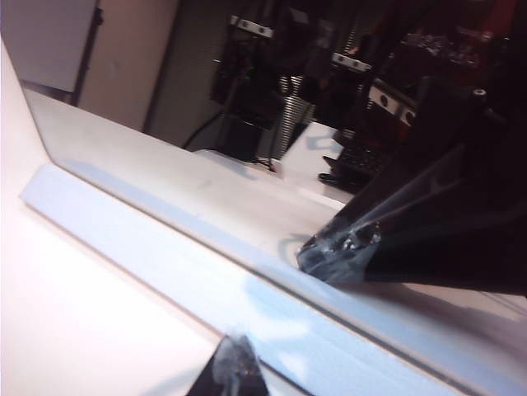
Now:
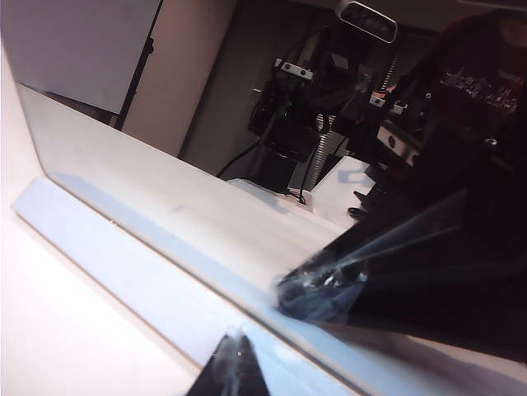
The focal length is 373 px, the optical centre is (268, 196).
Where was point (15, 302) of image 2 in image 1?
[43, 229]
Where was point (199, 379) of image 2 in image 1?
on the gripper
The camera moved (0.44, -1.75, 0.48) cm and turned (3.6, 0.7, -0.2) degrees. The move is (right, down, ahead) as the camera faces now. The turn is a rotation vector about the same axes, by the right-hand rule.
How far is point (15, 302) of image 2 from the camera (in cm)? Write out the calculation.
Match in image 1: (43, 229)
Lens distortion: small
With the camera's turn undone = (43, 229) rotated by (-3.6, -0.7, 0.2) degrees = (35, 252)
Parallax in y = 252 - 302 = -50 px
Pixels from centre = 252 - 196 = 56 px
Depth = (focal length * move down - pixels from centre * move ahead) / parallax = (373 * (-1.75) - 56 * 0.48) / (-50) = (-652.75 - 26.88) / (-50) = -679.63 / (-50) = 13.6 cm
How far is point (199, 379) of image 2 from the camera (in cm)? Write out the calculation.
Match in image 1: it moves with the camera, so can't triangulate
Depth by eye ~ 8.1 cm
